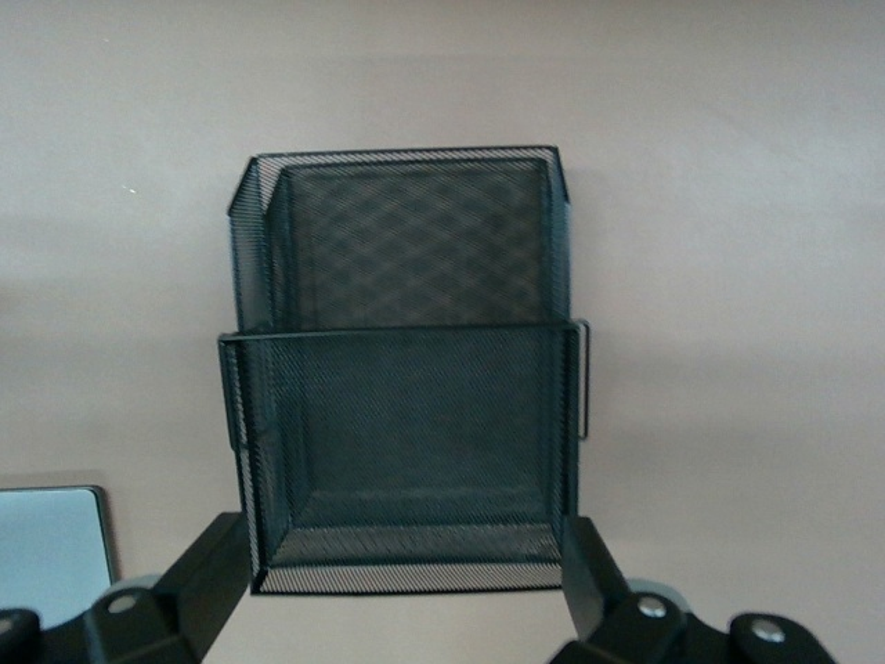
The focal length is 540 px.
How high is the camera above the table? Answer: Roughly 50.9 cm.
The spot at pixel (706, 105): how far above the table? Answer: Roughly 0.0 cm.
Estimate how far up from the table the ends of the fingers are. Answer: Roughly 35.7 cm.
